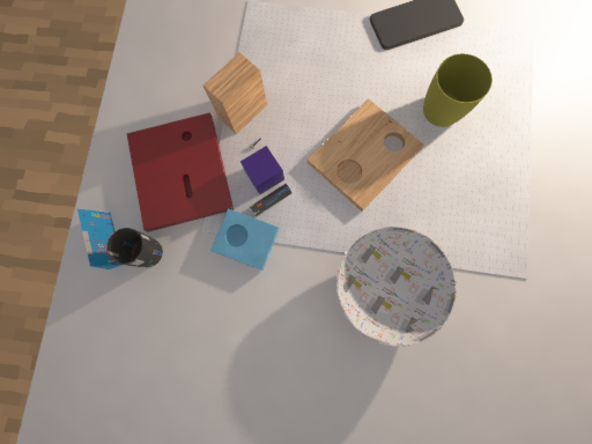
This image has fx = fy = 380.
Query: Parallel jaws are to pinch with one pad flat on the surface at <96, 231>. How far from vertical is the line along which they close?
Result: 67°
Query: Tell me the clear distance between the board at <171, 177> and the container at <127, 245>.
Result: 0.8 cm
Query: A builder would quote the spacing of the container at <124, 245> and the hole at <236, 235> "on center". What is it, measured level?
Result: 13.8 cm
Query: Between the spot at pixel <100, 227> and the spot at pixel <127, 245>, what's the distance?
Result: 5.2 cm
